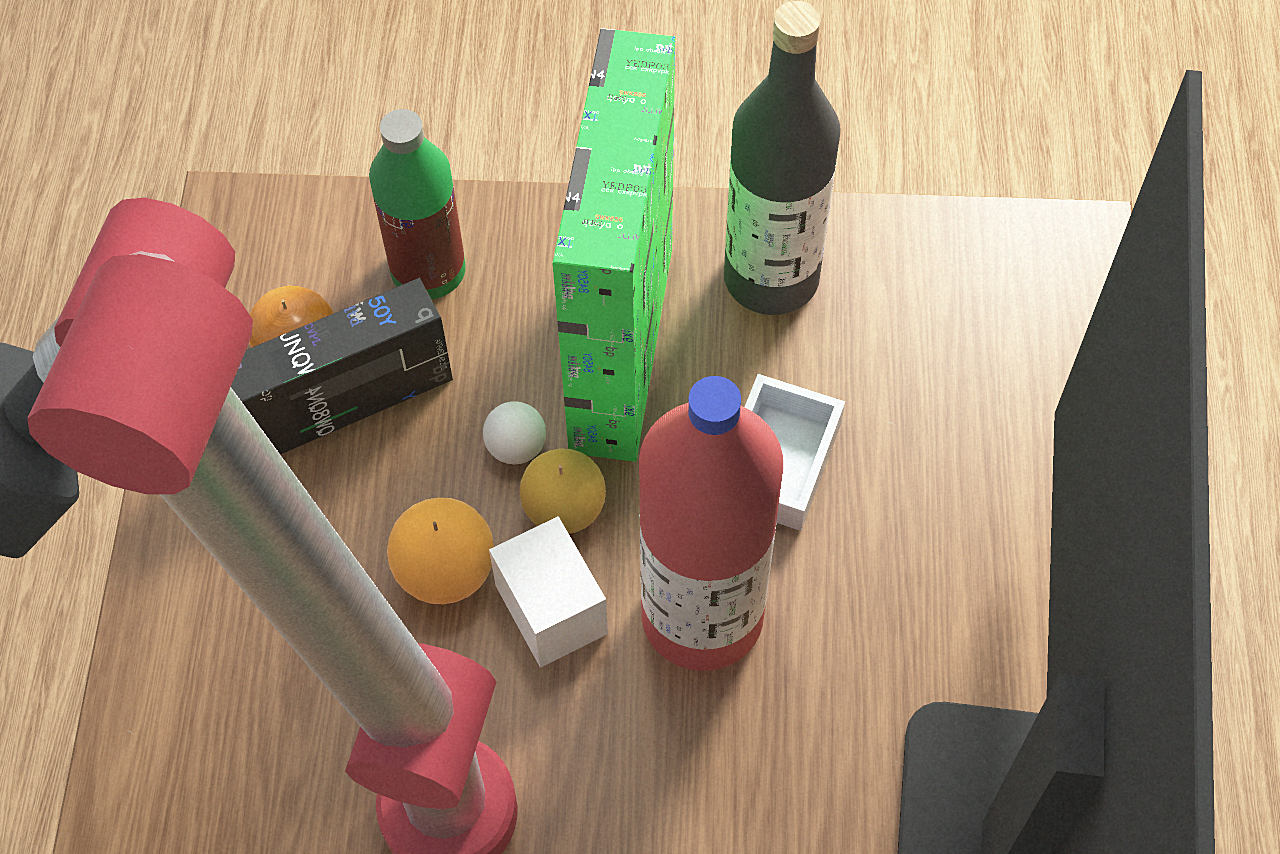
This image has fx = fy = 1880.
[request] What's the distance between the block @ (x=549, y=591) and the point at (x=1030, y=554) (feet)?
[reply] From the block @ (x=549, y=591) to the point at (x=1030, y=554) it is 1.2 feet.
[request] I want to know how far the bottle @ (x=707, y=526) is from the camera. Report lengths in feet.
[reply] The bottle @ (x=707, y=526) sits 3.7 feet from the camera.
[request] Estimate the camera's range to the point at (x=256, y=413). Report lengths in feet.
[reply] The estimated depth of the point at (x=256, y=413) from the camera is 4.4 feet.
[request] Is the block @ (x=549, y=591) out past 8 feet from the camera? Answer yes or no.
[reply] no
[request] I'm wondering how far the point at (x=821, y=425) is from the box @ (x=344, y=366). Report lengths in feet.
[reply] Taking depth into account, the box @ (x=344, y=366) and the point at (x=821, y=425) are 1.2 feet apart.
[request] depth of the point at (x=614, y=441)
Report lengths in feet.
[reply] Seen from the camera, the point at (x=614, y=441) lies at a depth of 4.5 feet.
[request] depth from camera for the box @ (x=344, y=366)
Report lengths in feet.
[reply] Seen from the camera, the box @ (x=344, y=366) lies at a depth of 4.4 feet.
